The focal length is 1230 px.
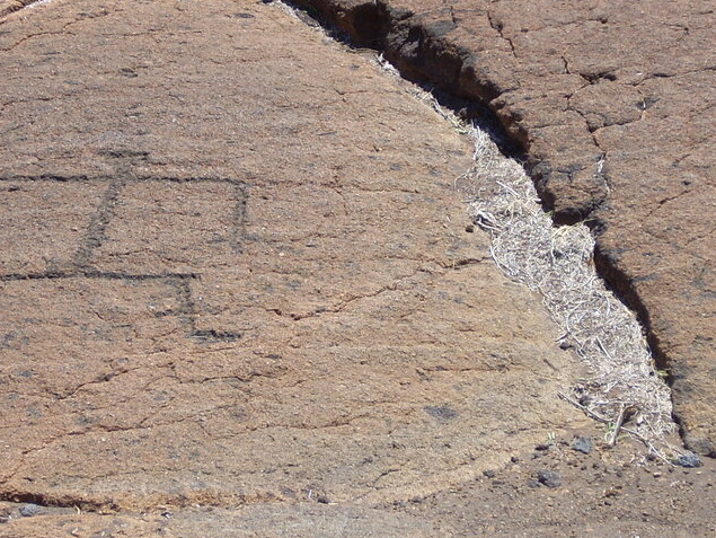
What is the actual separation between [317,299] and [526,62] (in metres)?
0.85

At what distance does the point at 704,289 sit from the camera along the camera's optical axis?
7.27ft

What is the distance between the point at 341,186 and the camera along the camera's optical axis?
8.27 feet

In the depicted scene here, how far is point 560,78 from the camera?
2709 mm

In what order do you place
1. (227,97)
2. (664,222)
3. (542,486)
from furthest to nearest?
(227,97), (664,222), (542,486)

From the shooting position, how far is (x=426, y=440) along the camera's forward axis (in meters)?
2.04

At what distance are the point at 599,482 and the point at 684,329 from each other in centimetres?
36

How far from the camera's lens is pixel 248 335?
2.21 metres

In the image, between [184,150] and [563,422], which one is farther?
[184,150]

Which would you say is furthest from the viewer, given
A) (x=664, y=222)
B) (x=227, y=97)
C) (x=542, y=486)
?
(x=227, y=97)

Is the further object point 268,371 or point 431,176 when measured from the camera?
point 431,176

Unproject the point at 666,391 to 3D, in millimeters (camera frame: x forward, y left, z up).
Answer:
(2089, -529, -210)

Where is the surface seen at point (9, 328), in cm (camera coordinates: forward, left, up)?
(225, 63, -11)

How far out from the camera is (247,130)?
2671mm

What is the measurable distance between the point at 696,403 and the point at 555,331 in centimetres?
31

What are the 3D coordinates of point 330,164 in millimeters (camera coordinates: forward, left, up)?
(2581, 57, 221)

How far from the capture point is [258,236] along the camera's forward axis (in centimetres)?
241

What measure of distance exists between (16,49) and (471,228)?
48.9 inches

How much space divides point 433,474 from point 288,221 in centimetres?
67

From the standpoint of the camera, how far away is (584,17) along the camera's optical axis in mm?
2861

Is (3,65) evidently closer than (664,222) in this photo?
No

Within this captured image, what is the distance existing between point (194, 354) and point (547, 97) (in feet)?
3.30

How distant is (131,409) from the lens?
210 centimetres
